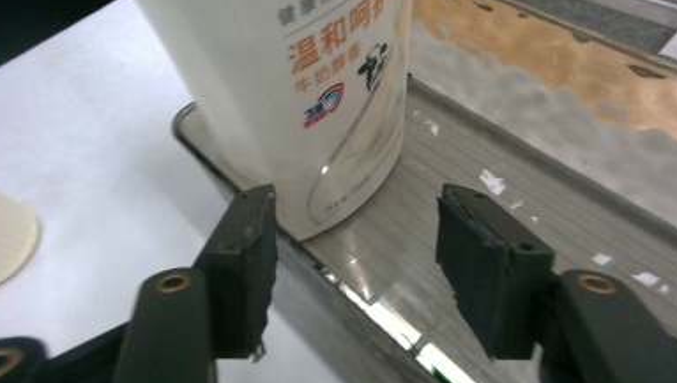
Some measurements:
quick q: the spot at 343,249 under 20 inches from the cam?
yes

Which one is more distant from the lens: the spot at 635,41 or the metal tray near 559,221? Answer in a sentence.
Between the spot at 635,41 and the metal tray near 559,221, the object deeper in the scene is the spot at 635,41.

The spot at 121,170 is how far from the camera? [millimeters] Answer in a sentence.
The spot at 121,170 is at a depth of 245 millimeters.

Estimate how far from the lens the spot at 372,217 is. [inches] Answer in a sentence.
The spot at 372,217 is at a depth of 8.3 inches.

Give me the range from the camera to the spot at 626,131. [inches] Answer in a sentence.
Along the camera's viewing axis, the spot at 626,131 is 7.1 inches out.

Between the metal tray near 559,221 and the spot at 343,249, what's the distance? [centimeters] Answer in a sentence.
The metal tray near 559,221 and the spot at 343,249 are 11.3 centimeters apart.

